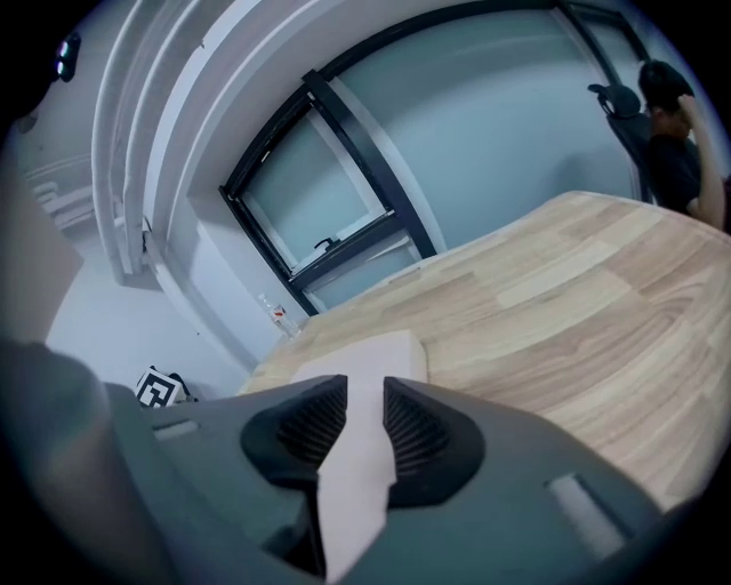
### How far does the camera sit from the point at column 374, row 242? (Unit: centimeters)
about 90.3 cm

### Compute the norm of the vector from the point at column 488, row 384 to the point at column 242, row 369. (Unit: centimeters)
about 175.3 cm

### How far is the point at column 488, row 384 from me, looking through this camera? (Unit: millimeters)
about 154 mm

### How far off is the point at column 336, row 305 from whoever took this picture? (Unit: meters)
about 1.263 m

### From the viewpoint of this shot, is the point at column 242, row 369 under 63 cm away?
no

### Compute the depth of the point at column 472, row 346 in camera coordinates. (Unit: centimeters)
about 20.8 cm

